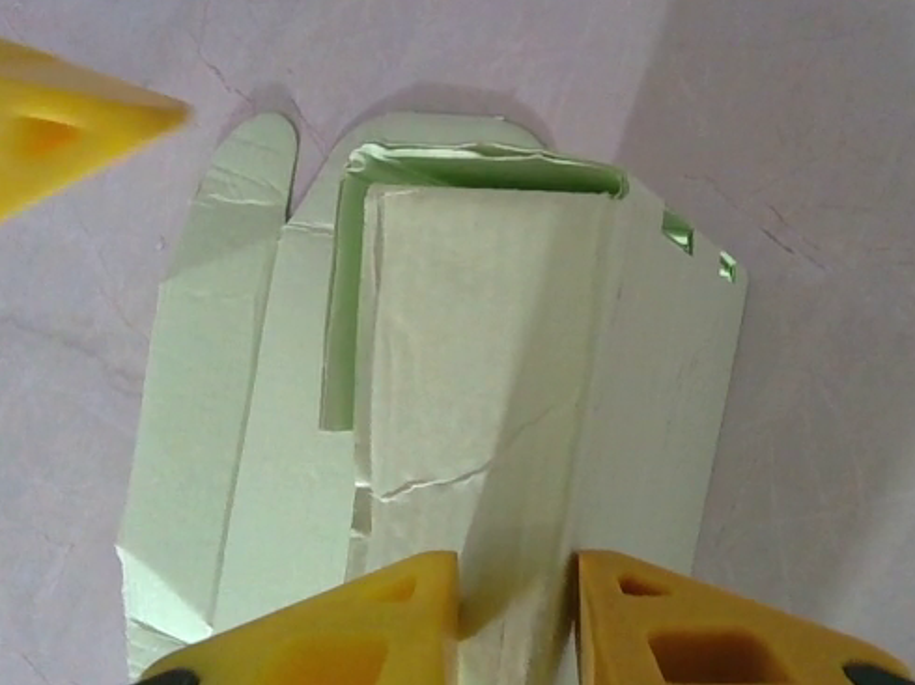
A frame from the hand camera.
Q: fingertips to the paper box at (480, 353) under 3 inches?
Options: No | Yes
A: Yes
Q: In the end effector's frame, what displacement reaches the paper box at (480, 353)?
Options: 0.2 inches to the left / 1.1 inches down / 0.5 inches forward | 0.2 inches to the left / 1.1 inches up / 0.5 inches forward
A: 0.2 inches to the left / 1.1 inches up / 0.5 inches forward
